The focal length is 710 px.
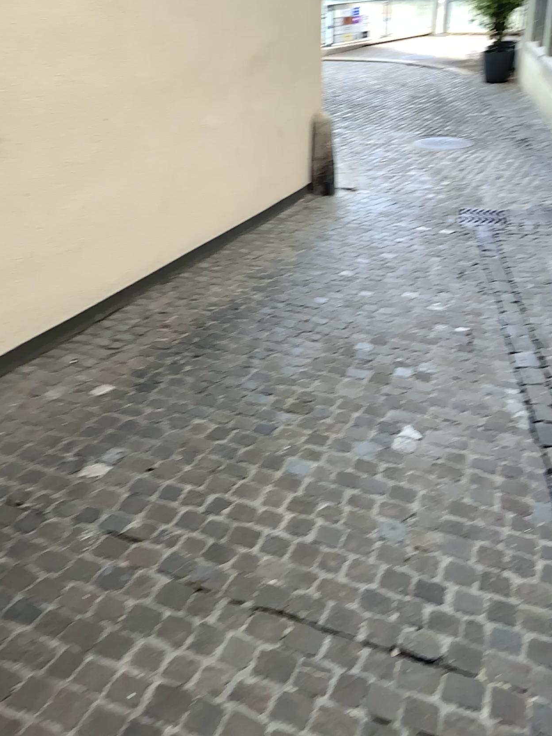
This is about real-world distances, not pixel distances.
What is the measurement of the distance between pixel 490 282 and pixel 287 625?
10.3 feet

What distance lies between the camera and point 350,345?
358cm

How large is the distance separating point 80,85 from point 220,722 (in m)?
2.84

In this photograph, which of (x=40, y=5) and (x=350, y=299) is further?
(x=350, y=299)

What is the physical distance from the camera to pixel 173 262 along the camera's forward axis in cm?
460

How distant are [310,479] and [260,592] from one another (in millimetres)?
586

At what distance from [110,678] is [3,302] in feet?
6.24

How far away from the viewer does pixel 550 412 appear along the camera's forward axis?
3012 millimetres

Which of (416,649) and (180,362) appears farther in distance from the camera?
(180,362)

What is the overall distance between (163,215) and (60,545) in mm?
2534

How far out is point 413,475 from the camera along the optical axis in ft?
8.47

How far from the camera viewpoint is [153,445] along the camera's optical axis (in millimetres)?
2719

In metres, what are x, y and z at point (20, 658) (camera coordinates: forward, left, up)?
(1.84, 0.65, -0.74)

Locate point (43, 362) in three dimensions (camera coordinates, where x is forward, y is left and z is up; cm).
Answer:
(332, 108, 3)

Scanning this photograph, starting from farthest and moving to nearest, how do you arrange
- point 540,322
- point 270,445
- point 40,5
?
point 540,322 → point 40,5 → point 270,445

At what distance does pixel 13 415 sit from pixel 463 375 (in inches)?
78.6

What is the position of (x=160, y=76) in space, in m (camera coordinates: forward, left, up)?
(3.95, 0.65, 1.65)

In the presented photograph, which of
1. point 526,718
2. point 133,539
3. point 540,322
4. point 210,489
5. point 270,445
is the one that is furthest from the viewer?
point 540,322

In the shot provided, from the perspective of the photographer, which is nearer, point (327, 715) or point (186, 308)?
point (327, 715)

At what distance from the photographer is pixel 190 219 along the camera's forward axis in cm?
457

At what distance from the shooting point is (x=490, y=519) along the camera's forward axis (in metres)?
2.37

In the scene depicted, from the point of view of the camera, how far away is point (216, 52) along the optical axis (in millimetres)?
4513

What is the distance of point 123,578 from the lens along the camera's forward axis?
209 cm
